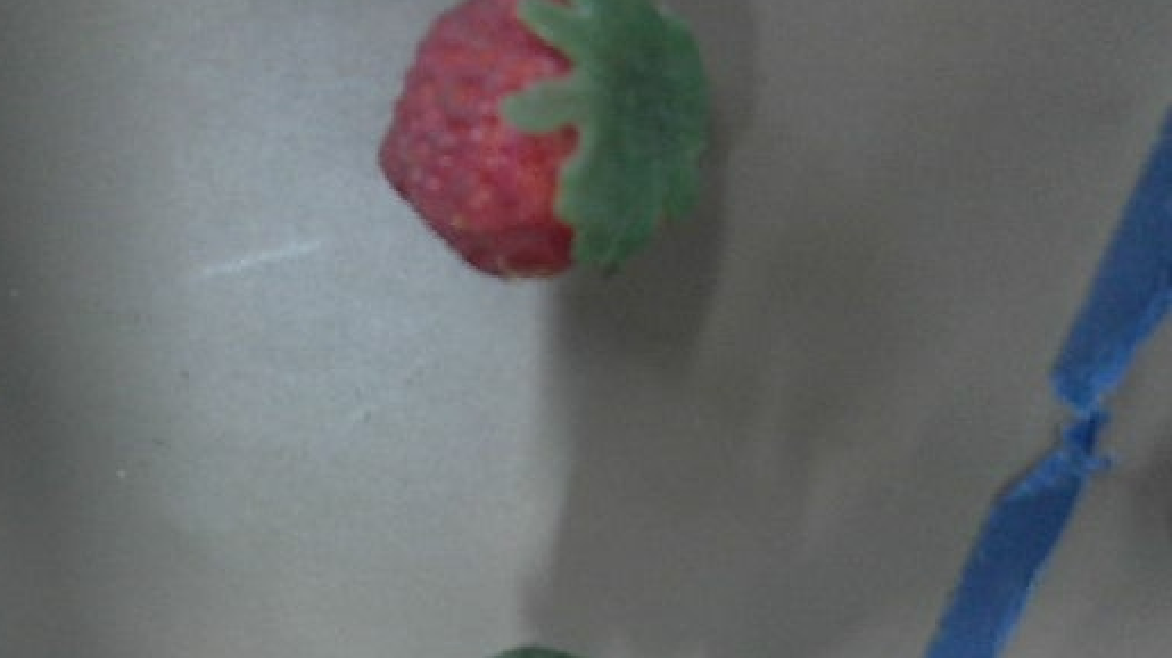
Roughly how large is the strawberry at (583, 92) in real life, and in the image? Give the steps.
Physical size: about 3.0 cm
Opposite edges: (440, 236), (662, 14)
Apparent size = sqrt((662 - 440)^2 + (236 - 14)^2) = 314 px
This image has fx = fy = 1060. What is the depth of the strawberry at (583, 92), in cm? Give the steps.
Distance from the camera = focal length * physical size / apparent size = 1060 * 3.0 / 314 = 10.1 cm
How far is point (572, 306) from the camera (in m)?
0.136
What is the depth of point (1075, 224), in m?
0.119
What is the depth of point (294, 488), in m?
0.163
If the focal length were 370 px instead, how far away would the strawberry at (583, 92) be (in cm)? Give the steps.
Distance from the camera = focal length * physical size / apparent size = 370 * 3.0 / 314 = 3.5 cm
